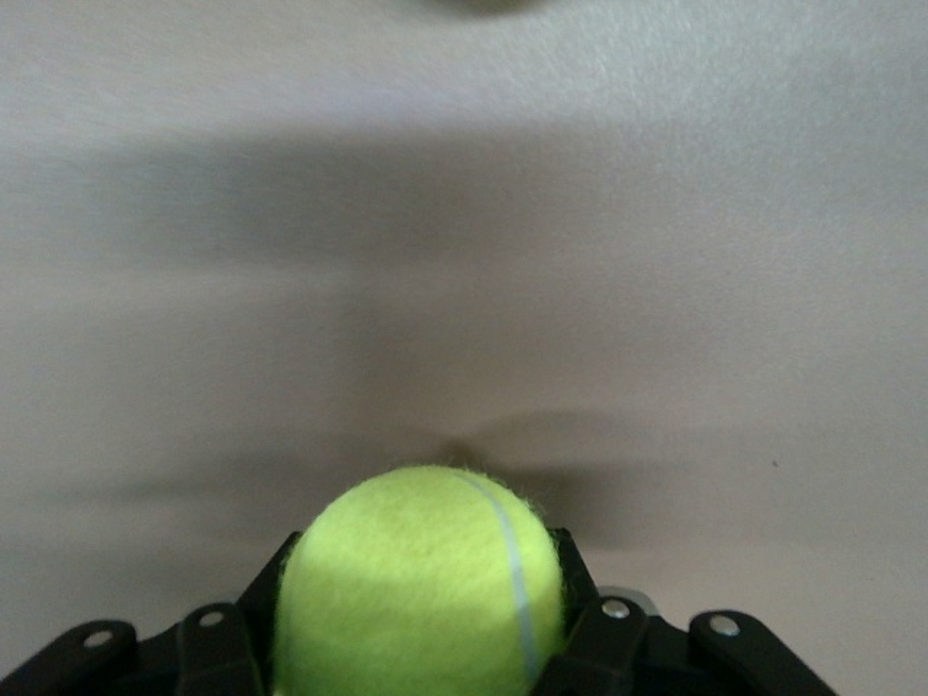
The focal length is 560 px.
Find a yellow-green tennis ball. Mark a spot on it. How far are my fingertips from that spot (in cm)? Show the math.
Where the fingertips would meet: at (430, 554), depth ≈ 16.4 cm
Yellow-green tennis ball: at (421, 586), depth ≈ 10.9 cm
Forward = object depth - fingertip depth = 10.9 - 16.4 = -5.5 cm
Right of the fingertips ≈ 0.2 cm
Down from the fingertips ≈ -1.4 cm
Straight-line distance = √(forward² + right² + down²) = √((-5.5)² + 0.2² + (-1.4)²) = 5.7 cm
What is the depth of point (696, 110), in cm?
12.1
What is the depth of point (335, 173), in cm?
13.1
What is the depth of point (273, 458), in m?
0.162
